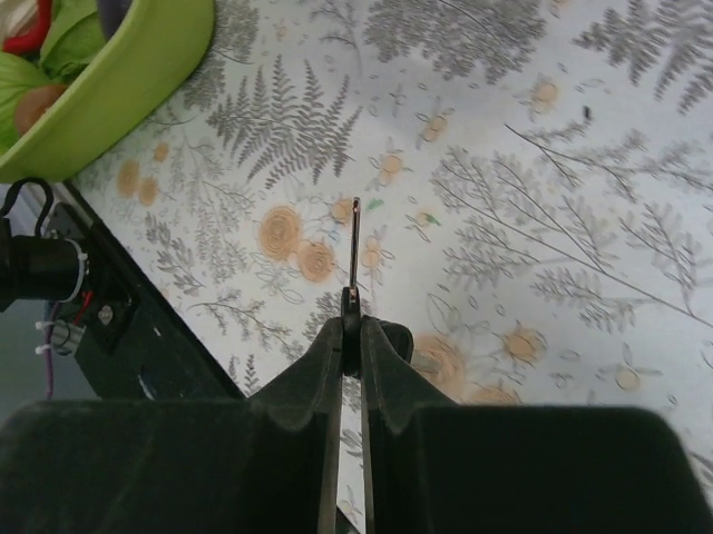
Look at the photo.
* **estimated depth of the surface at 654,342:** 20 cm
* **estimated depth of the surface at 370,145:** 29 cm
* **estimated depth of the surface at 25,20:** 46 cm
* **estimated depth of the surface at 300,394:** 8 cm
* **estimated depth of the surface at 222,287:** 35 cm
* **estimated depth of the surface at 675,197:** 20 cm
